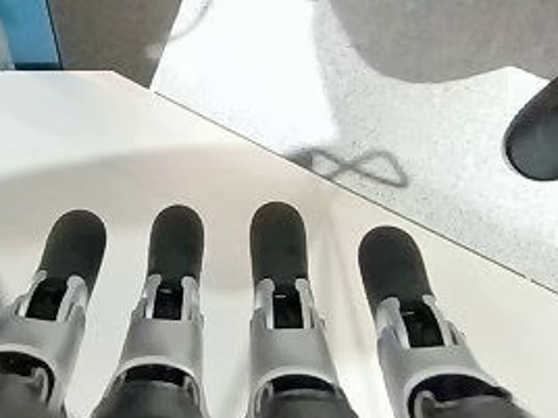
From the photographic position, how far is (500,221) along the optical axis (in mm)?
533

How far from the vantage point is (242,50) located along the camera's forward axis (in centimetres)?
56.1

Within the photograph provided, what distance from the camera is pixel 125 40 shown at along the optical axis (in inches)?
23.29

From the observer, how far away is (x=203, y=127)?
0.45 metres

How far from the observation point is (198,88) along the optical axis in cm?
57.7

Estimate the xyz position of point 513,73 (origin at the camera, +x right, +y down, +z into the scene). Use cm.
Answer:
(17.4, -10.1, 50.9)

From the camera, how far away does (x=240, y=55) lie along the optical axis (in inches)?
22.07

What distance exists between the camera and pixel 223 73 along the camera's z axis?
56.9cm

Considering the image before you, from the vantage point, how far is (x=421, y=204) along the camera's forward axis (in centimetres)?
54.5

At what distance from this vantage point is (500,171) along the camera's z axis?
0.53 metres
